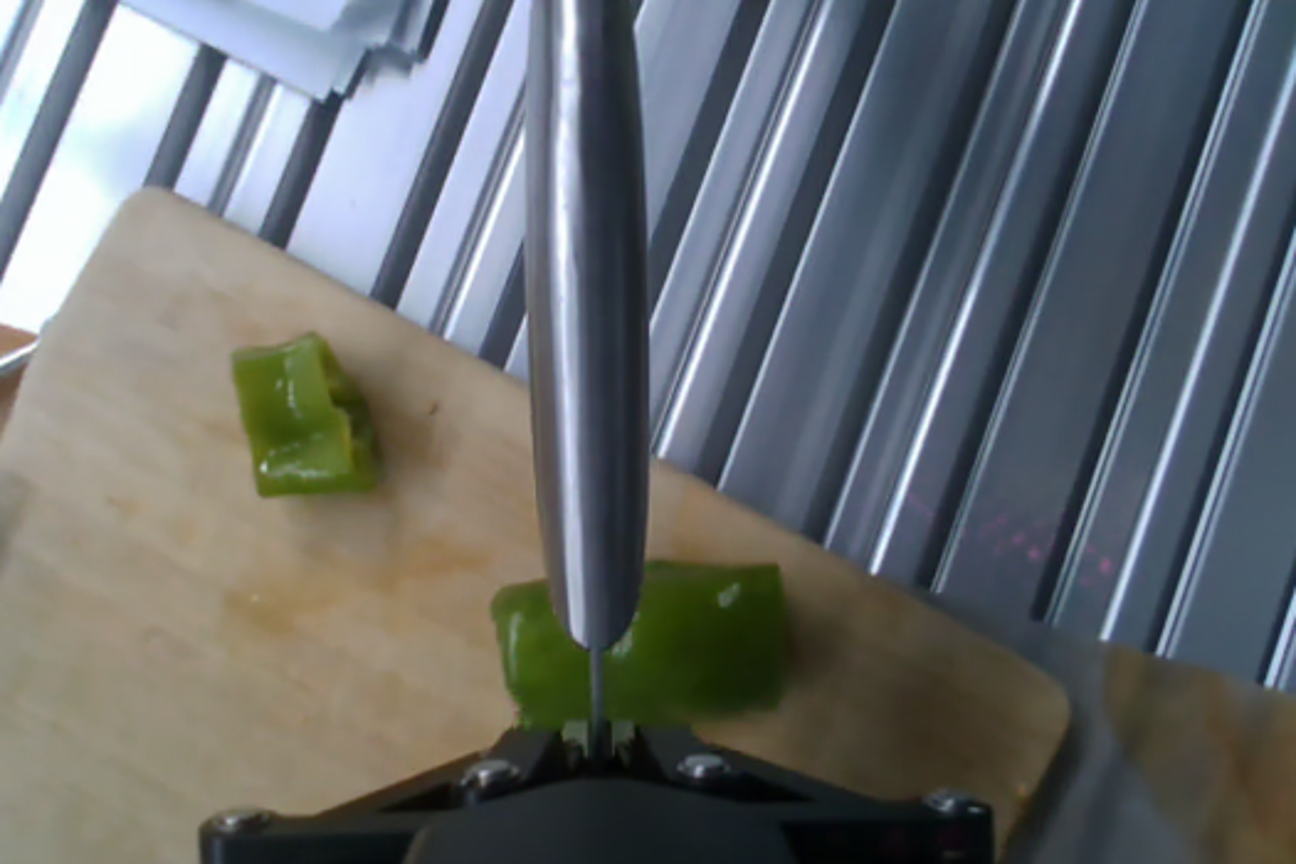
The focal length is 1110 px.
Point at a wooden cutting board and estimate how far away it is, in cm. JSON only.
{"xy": [193, 650], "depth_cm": 33.5}
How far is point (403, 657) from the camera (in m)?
0.34
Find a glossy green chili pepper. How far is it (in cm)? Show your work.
Location: (302, 403)
Edge pixels: (290, 343), (322, 492)
Size in pixels = √((322 - 290)² + (492 - 343)²) = 152 px
Real size ≈ 4.4 cm
Distance from the camera = focal length · real size / size in pixels = 1110 · 4.4 / 152 = 32.1 cm
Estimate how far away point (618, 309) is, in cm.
14.7
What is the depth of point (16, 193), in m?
0.36
